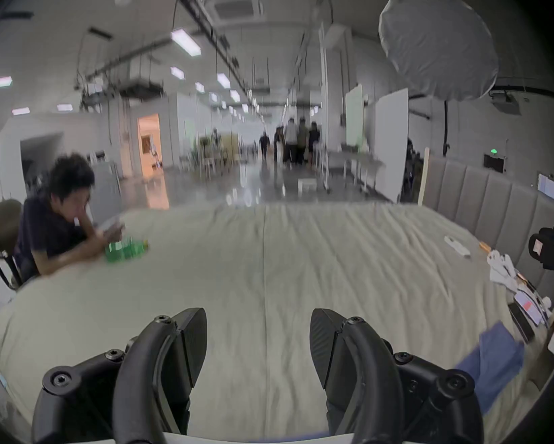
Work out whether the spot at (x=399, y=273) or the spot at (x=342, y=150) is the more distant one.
spot at (x=342, y=150)
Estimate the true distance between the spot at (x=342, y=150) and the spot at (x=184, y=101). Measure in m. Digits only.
6.17
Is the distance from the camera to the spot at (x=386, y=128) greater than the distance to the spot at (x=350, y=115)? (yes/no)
No
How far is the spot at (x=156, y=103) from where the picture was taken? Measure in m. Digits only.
5.34
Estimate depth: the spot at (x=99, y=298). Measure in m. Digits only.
0.33
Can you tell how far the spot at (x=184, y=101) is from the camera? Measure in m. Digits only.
5.85
